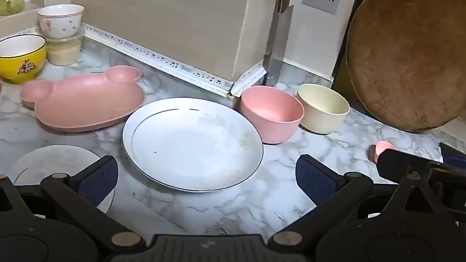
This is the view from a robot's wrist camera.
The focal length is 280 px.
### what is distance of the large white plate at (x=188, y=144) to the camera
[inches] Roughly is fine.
17 inches

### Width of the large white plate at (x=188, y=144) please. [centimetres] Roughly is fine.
20 centimetres

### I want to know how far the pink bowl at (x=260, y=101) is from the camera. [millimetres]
508 millimetres

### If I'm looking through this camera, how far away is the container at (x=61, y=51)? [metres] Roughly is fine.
0.56 metres

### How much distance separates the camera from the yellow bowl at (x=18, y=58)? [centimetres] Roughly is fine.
43 centimetres

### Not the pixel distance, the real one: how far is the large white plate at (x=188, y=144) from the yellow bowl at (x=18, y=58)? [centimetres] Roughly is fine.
36 centimetres

